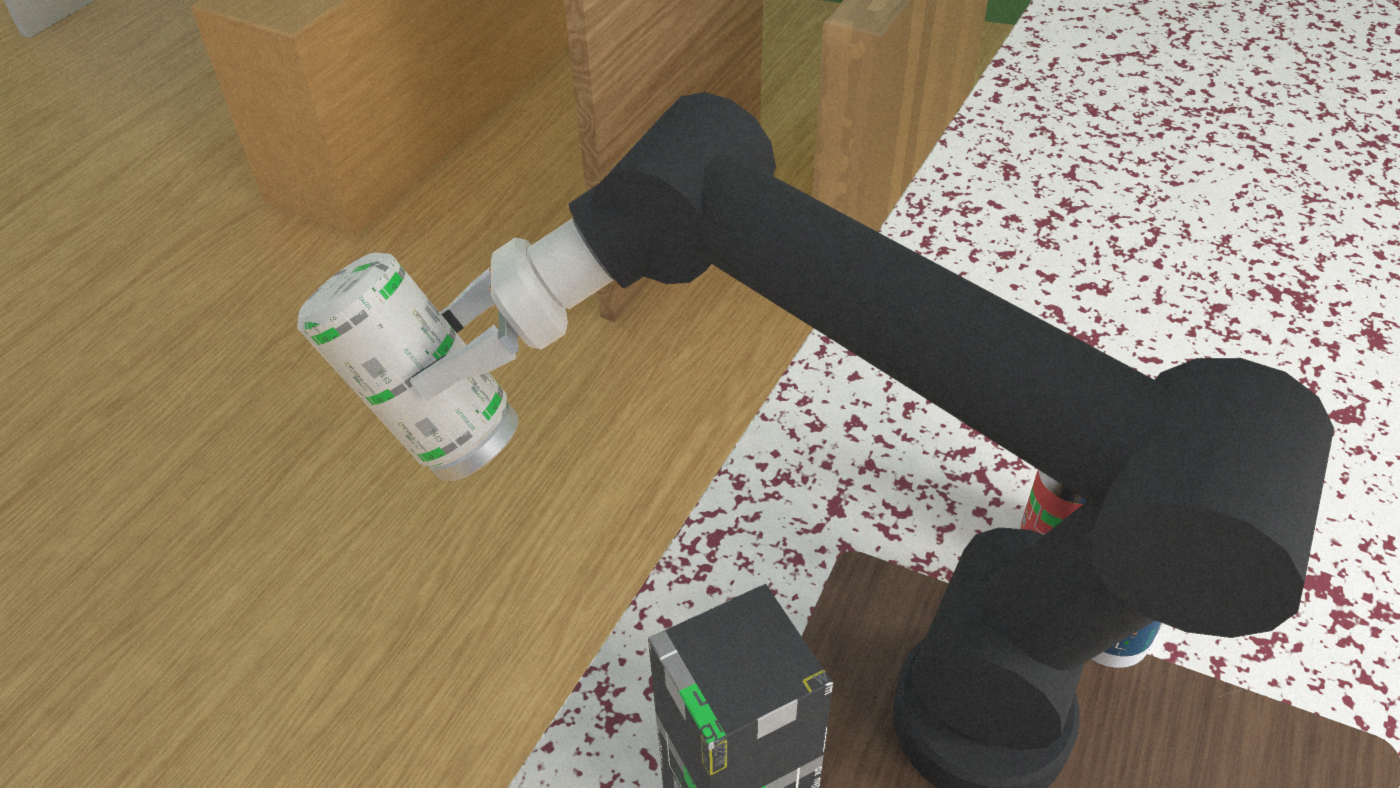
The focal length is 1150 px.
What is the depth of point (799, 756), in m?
0.612
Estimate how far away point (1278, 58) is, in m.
1.294
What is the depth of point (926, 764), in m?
0.719
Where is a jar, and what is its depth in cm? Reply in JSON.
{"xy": [394, 347], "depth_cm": 73.7}
